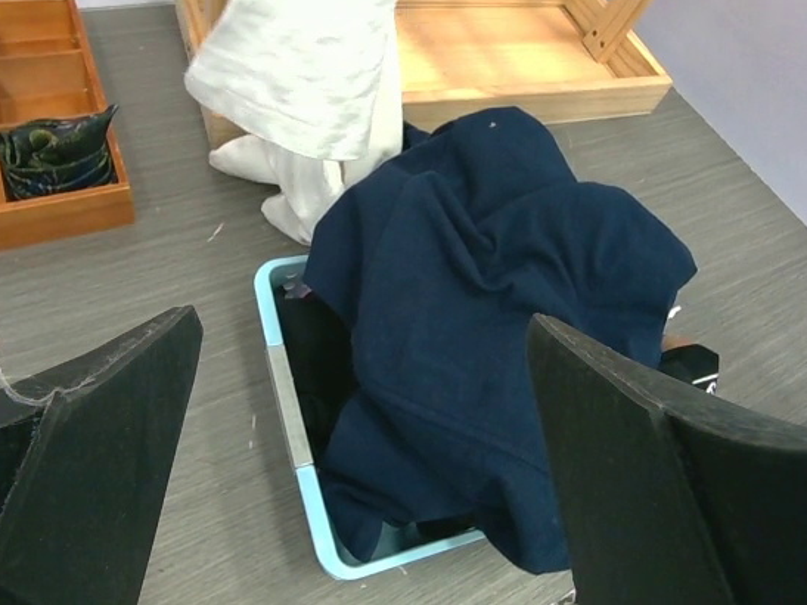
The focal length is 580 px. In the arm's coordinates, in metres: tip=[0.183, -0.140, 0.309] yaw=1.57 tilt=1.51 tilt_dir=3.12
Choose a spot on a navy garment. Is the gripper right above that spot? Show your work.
Navy garment: pixel (489, 272)
Going straight down, the gripper lands at: (272, 537)
Offset right in the image ~ 0.098 m
Offset up in the image ~ 0.112 m
Image right, in the arm's axes = (cos(yaw), sin(yaw)) = (cos(1.57), sin(1.57)) = (0.001, 1.000)
Image up, in the arm's axes = (-sin(yaw), cos(yaw)) = (-1.000, 0.001)
Move = offset right * image right + offset up * image up = 0.098 * (0.001, 1.000) + 0.112 * (-1.000, 0.001) = (-0.112, 0.098) m
Goal = tip + move = (0.183, -0.140) + (-0.112, 0.098) = (0.071, -0.042) m
Length of the move = sqrt((-0.112)**2 + 0.098**2) = 0.149 m
Lined up (within 0.02 m)? 0.149 >= 0.02, so no
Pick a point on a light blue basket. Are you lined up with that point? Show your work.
Light blue basket: pixel (285, 405)
Going straight down, the gripper lands at: (272, 537)
Offset right in the image ~ -0.005 m (measured parallel to the ground, though from here the point appears right of the landing spot)
Offset up in the image ~ 0.060 m
Image right, in the arm's axes = (cos(yaw), sin(yaw)) = (cos(1.57), sin(1.57)) = (0.001, 1.000)
Image up, in the arm's axes = (-sin(yaw), cos(yaw)) = (-1.000, 0.001)
Move = offset right * image right + offset up * image up = -0.005 * (0.001, 1.000) + 0.060 * (-1.000, 0.001) = (-0.060, -0.005) m
Goal = tip + move = (0.183, -0.140) + (-0.060, -0.005) = (0.123, -0.145) m
Length of the move = sqrt((-0.060)**2 + (-0.005)**2) = 0.060 m
Lined up (within 0.02 m)? 0.060 >= 0.02, so no
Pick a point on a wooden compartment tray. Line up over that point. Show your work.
Wooden compartment tray: pixel (33, 217)
Going straight down, the gripper lands at: (272, 537)
Offset right in the image ~ -0.207 m
Offset up in the image ~ 0.210 m
Image right, in the arm's axes = (cos(yaw), sin(yaw)) = (cos(1.57), sin(1.57)) = (0.001, 1.000)
Image up, in the arm's axes = (-sin(yaw), cos(yaw)) = (-1.000, 0.001)
Move = offset right * image right + offset up * image up = -0.207 * (0.001, 1.000) + 0.210 * (-1.000, 0.001) = (-0.210, -0.207) m
Goal = tip + move = (0.183, -0.140) + (-0.210, -0.207) = (-0.027, -0.347) m
Length of the move = sqrt((-0.210)**2 + (-0.207)**2) = 0.295 m
Lined up before the move (within 0.02 m)? 0.295 >= 0.02, so no
